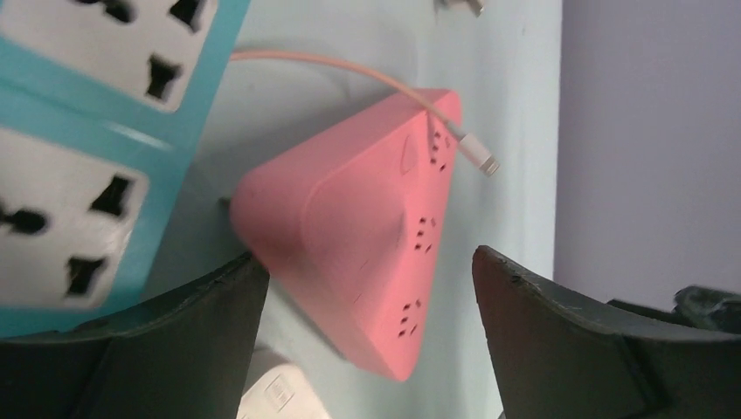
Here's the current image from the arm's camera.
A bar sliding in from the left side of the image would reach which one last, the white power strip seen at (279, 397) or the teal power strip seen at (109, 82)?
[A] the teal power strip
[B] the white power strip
[B] the white power strip
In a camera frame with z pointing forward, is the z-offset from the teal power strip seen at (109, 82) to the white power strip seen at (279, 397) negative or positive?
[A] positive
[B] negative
[A] positive
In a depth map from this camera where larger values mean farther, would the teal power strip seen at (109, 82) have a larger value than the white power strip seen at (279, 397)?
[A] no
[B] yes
[A] no
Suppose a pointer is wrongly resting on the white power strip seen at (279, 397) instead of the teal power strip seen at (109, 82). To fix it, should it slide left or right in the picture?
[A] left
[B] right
[A] left
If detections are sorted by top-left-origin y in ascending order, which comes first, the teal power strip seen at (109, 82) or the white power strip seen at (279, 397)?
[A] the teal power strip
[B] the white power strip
[A] the teal power strip
